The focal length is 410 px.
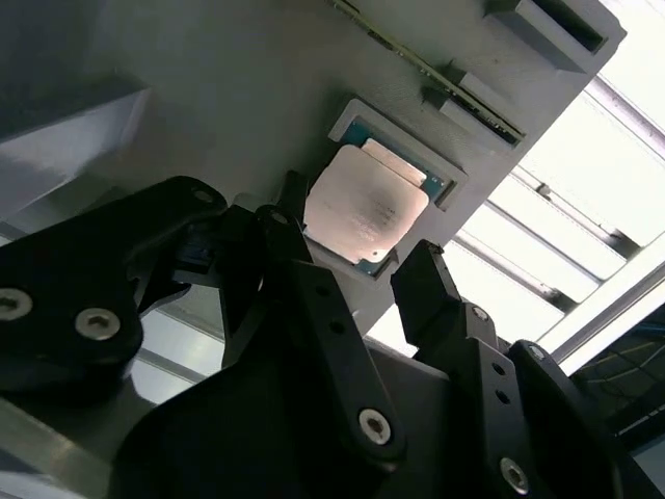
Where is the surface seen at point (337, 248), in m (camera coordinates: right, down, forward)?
(0.003, 0.001, 0.176)

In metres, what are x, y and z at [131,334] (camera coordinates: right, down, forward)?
(-0.031, 0.013, 0.063)

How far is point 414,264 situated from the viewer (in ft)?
0.480

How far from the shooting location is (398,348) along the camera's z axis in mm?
230

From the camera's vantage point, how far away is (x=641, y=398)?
1.341 meters

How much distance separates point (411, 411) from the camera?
0.252 feet

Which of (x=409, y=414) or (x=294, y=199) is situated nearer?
(x=409, y=414)

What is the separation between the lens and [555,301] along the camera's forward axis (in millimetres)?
216

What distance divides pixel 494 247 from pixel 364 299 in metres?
0.068

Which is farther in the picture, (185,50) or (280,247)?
(185,50)

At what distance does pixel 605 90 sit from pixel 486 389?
5.77 inches

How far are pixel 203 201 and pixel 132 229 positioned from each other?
2.3cm

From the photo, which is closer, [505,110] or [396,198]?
[505,110]

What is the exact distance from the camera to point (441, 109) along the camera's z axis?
0.457 feet

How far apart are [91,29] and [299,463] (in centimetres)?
16.6

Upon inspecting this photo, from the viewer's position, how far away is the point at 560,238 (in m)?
0.197

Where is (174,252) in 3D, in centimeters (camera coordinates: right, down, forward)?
(-3.8, 0.1, 9.9)

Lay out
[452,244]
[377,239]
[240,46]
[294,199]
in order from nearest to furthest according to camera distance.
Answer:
1. [294,199]
2. [240,46]
3. [377,239]
4. [452,244]

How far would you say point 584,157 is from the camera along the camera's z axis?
0.583ft

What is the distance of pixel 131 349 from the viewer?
6.1cm

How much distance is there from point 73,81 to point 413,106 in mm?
133

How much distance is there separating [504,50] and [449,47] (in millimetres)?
20

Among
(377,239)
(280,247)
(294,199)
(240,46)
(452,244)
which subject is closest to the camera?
(280,247)
